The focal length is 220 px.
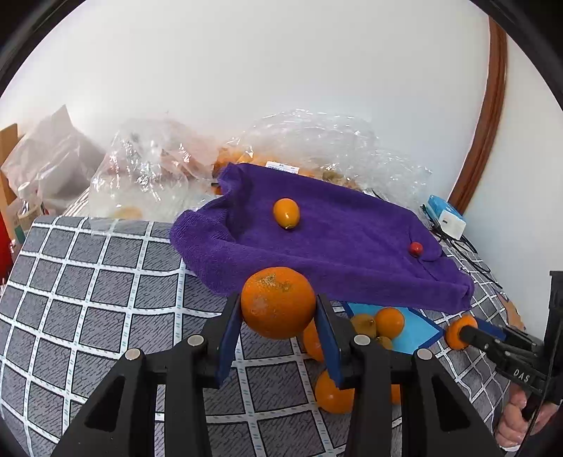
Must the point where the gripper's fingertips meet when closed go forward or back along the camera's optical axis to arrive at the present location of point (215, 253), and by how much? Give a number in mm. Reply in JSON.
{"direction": "forward", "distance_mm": 20}

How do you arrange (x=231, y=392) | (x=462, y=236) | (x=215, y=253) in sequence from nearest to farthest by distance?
(x=231, y=392) → (x=215, y=253) → (x=462, y=236)

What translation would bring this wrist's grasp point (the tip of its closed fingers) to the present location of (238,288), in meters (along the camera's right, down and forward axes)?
(-0.031, 0.000, 0.034)

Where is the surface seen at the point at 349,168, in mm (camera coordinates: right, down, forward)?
(142, -149, 394)

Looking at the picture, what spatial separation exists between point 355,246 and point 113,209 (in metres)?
0.30

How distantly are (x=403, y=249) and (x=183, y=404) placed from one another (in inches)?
13.26

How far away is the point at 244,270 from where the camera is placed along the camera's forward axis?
15.8cm

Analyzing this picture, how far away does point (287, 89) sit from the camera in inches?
14.04

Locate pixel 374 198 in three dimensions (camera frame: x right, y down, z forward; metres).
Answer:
(0.170, -0.081, 0.352)

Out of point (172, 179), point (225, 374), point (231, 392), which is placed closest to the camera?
point (225, 374)

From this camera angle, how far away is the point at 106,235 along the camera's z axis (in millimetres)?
166

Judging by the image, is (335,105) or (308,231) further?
(335,105)

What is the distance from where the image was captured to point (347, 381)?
0.06 meters

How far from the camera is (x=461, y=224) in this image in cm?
41.0

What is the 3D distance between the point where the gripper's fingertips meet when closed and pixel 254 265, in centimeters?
3.8

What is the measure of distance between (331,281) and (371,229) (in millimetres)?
178

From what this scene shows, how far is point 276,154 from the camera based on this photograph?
0.37 m

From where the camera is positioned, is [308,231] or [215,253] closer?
[215,253]

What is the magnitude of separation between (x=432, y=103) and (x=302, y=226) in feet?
1.77

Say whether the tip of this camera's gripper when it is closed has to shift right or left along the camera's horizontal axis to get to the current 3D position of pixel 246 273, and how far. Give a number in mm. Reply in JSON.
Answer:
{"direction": "left", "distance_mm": 24}

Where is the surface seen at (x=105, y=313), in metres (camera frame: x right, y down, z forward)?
(-0.131, 0.053, 0.119)

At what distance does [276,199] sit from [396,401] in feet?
0.94

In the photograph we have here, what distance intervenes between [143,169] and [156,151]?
0.116 feet

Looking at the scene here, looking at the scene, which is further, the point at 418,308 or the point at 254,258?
the point at 418,308

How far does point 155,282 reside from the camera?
0.16 m

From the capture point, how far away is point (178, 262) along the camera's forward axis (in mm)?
179

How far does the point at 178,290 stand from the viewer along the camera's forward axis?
0.15 metres
